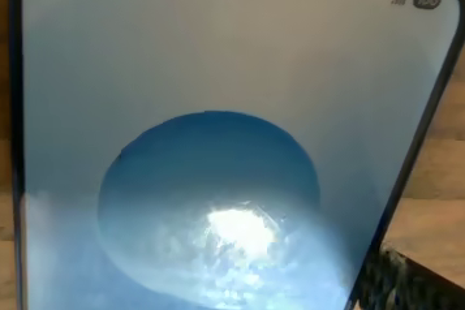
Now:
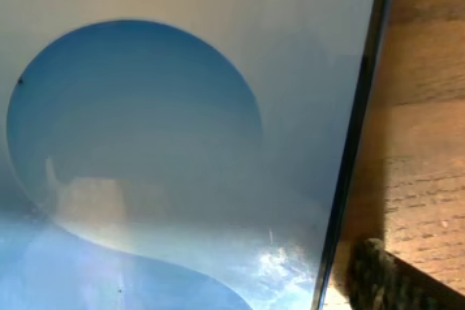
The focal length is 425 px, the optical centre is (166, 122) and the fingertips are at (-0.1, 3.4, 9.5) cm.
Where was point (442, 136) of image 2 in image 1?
[439, 225]
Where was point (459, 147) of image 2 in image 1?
[449, 235]
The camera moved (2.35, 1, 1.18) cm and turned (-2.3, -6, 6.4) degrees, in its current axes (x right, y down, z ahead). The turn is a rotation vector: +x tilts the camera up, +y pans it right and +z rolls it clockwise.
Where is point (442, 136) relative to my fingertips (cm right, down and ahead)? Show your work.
Match in image 1: (439, 225)
Lens distortion: small
With the camera's turn undone = (439, 225) rotated by (2.3, 6, -6.4) degrees = (514, 179)
Parallax in x = 514 − 442 = 72 px
Pixels from centre = 514 − 166 = 348 px
Depth = (focal length × move right − pixels from centre × move ahead) / parallax = (425 × 2.35 − 348 × 1.18) / 72 = (998.75 − 410.64) / 72 = 588.11 / 72 = 8.2 cm
Right of the camera = (x − centre x) × depth / focal length = (442 − 166) × 8.2 / 425 = 5.3 cm
Down from the camera = (y − centre y) × depth / focal length = (136 − 122) × 8.2 / 425 = 0.3 cm
Offset = (right, down, depth) − fingertips = (5.3, 0.3, 8.2) − (-0.1, 3.4, 9.5) = (5.4, -3.1, -1.3) cm
Would closing now pinch that exact spot? no
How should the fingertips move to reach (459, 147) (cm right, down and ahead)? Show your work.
Match in image 1: (449, 235)
Lens distortion: small
With the camera's turn undone = (449, 235) rotated by (2.3, 6, -6.4) degrees = (526, 188)
Parallax in x = 526 − 459 = 67 px
Pixels from centre = 526 − 166 = 360 px
Depth = (focal length × move right − pixels from centre × move ahead) / parallax = (425 × 2.35 − 360 × 1.18) / 67 = (998.75 − 424.8) / 67 = 573.95 / 67 = 8.6 cm
Right of the camera = (x − centre x) × depth / focal length = (459 − 166) × 8.6 / 425 = 5.9 cm
Down from the camera = (y − centre y) × depth / focal length = (147 − 122) × 8.6 / 425 = 0.5 cm
Offset = (right, down, depth) − fingertips = (5.9, 0.5, 8.6) − (-0.1, 3.4, 9.5) = (6.0, -2.9, -0.9) cm
Would closing now pinch that exact spot? no
